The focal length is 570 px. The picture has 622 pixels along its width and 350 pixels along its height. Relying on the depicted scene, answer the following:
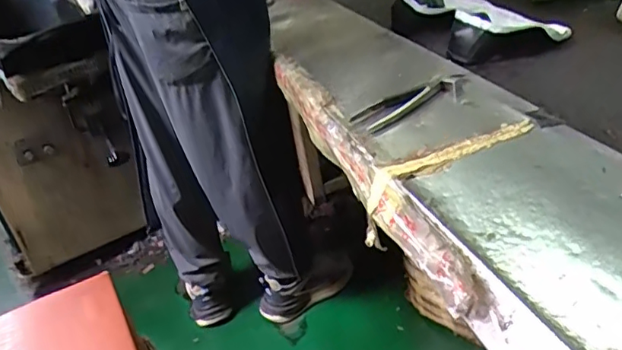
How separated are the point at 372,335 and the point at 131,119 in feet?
2.408

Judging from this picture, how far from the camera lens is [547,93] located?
86.4cm

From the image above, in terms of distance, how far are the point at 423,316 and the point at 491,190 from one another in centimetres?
85.1

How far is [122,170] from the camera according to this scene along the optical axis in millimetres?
1671

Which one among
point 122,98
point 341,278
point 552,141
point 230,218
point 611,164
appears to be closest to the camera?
point 611,164

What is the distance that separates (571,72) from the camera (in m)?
0.934

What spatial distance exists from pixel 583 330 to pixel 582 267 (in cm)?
6.9

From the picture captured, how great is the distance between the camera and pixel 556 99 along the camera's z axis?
0.847 meters

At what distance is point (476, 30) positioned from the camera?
3.292 ft

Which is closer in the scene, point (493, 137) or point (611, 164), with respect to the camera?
point (611, 164)

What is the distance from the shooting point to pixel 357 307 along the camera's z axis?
143.4cm

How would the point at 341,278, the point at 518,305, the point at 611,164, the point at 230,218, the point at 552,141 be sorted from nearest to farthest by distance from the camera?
the point at 518,305, the point at 611,164, the point at 552,141, the point at 230,218, the point at 341,278

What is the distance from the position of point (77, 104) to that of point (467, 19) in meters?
1.142

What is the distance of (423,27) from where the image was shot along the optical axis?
4.098 ft

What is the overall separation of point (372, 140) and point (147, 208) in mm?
907

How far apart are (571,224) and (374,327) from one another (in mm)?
897

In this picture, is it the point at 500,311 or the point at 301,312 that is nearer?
the point at 500,311

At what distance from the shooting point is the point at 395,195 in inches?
24.65

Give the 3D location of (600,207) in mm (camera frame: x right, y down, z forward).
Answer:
(275, 31, 538)

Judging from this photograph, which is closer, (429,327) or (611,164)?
(611,164)

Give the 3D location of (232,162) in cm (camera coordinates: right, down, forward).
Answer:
(-16.7, -2.7, 120.0)

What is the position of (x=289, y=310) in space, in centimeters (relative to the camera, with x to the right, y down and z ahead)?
(-5.5, 34.4, 144.1)

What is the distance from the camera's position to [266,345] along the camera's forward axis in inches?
56.04
